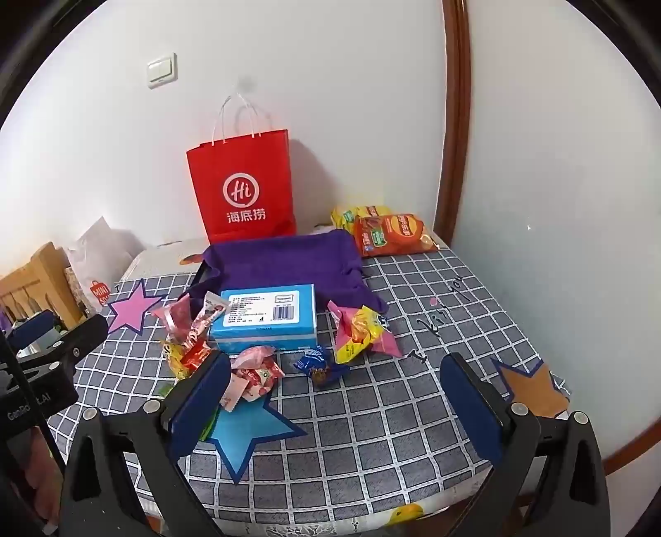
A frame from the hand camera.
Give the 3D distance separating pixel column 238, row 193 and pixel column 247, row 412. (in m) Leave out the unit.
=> 0.450
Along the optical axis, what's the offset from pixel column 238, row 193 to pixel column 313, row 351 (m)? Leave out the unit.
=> -0.164
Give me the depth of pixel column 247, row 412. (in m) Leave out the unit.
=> 0.286
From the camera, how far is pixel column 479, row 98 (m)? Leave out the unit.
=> 0.472
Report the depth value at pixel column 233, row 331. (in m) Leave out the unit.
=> 0.339
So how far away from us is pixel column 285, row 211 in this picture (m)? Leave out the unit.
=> 0.573
